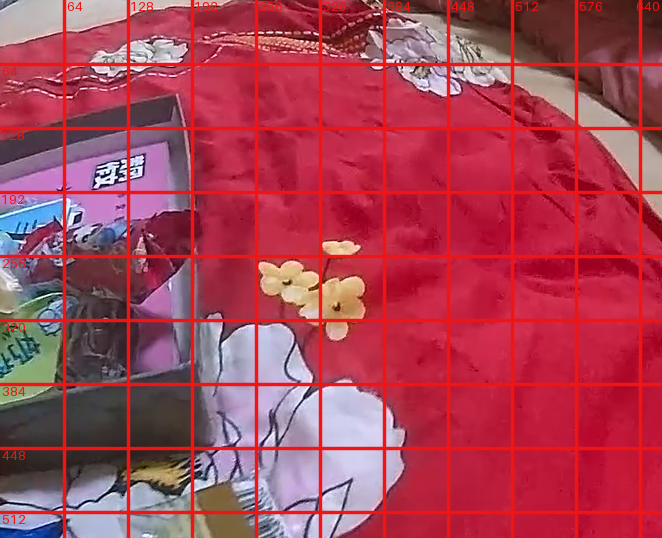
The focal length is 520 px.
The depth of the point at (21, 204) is 26.4 cm.
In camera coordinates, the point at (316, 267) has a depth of 21.2 cm.
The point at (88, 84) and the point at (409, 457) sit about 40.8 cm from each other.
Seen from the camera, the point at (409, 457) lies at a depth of 14.0 cm.
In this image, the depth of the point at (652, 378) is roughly 17.7 cm.
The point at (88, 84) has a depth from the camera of 39.7 cm.
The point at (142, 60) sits 43.6 cm from the camera.
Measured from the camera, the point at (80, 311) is 15.3 cm away.
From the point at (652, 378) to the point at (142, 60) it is 46.0 cm.
